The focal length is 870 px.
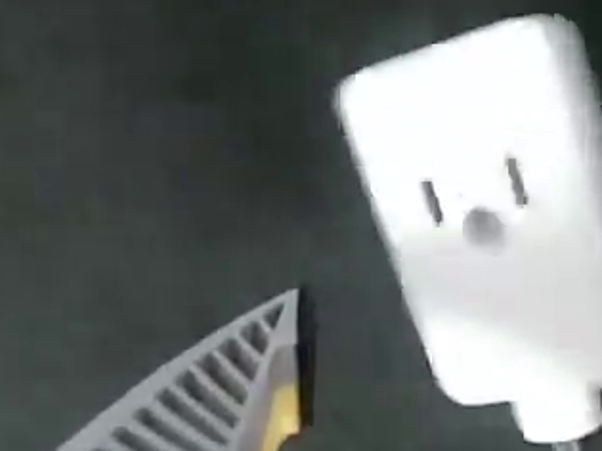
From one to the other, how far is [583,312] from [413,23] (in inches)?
2.04

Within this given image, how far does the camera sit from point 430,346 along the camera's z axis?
5.10 inches

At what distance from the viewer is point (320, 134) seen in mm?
147

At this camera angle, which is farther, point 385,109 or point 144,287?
point 144,287

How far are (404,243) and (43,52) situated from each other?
0.082 metres

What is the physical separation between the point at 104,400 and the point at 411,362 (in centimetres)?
6.5

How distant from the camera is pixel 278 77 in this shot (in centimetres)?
14.8

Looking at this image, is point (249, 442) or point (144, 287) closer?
point (249, 442)

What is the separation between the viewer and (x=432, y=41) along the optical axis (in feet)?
0.445

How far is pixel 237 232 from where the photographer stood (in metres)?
0.157

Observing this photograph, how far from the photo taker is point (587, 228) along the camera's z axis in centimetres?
11.6

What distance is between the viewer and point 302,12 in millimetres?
143

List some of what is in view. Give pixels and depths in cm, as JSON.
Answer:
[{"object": "socket", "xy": [486, 205], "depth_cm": 12.0}]

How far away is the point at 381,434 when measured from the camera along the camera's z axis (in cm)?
15.4

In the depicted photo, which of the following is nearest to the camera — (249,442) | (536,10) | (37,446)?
(249,442)

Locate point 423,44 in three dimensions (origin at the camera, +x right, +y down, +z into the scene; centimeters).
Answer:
(1.9, -2.9, 13.6)

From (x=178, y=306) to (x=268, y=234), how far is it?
24mm

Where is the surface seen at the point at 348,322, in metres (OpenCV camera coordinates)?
(0.008, 0.017, 0.152)
